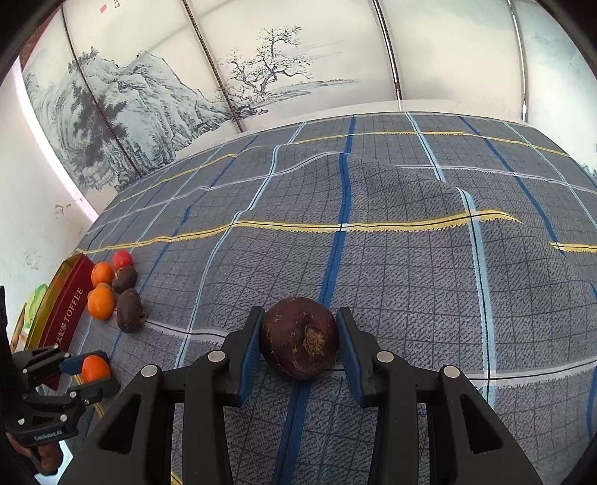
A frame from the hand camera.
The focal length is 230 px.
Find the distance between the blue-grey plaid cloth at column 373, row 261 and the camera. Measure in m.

The depth is 0.149 m.

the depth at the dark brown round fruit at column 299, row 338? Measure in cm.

I'd estimate 10.0 cm.

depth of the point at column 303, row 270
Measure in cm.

I'd estimate 16.2 cm.

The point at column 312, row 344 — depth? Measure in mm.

101 mm from the camera.

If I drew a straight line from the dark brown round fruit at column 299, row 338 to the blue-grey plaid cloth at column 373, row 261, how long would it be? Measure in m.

Roughly 0.077 m.

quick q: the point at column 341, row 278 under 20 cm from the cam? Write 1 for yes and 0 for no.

1

